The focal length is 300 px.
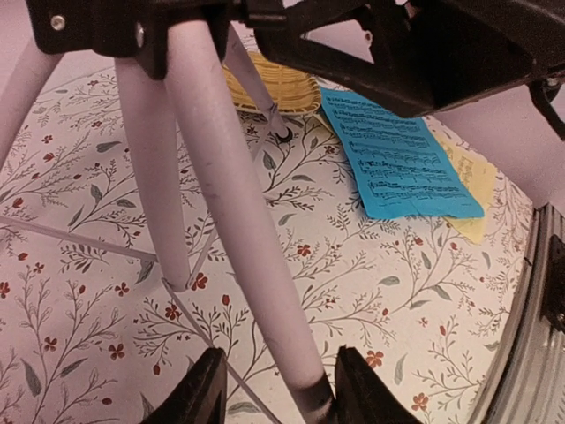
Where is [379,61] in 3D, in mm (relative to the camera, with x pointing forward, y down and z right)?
(115, -63, 43)

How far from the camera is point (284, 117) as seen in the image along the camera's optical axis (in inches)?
16.50

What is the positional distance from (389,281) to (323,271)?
7.1cm

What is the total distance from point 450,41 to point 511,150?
0.575 meters

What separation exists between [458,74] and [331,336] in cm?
21.8

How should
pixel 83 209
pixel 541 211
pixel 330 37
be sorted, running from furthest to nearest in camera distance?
pixel 330 37 → pixel 541 211 → pixel 83 209

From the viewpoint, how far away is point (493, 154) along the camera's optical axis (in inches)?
20.67

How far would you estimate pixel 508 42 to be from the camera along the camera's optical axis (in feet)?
0.231

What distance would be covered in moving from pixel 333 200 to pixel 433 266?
0.139 metres

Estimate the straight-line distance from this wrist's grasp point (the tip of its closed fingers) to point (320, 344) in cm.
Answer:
15.7

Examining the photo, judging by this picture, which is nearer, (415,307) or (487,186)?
(415,307)

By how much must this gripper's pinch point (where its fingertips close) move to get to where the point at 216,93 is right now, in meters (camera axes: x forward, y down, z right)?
(-0.033, -0.076, -0.014)

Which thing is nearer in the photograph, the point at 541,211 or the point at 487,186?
the point at 487,186

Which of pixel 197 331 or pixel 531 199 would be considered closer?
pixel 197 331

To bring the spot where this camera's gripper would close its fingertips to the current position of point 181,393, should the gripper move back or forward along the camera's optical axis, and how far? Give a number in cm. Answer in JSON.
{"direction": "back", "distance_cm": 3.0}

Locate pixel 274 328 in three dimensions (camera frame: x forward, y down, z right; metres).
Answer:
(0.073, 0.031, -0.002)

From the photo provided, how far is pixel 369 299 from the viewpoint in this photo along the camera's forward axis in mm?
268

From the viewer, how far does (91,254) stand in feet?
0.785

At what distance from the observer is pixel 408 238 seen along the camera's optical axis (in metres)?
0.324

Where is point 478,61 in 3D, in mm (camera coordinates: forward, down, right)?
(86, -55, 74)

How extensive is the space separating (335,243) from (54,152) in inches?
14.05

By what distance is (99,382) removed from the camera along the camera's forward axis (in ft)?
0.578

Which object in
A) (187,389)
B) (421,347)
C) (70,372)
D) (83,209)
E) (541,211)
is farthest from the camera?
(541,211)

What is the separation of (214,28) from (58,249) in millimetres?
274

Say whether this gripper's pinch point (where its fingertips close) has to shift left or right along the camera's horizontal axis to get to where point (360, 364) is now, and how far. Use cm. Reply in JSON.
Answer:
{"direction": "right", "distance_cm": 2.3}

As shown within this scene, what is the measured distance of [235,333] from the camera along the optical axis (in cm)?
22.7

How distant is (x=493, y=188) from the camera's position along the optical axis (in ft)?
1.419
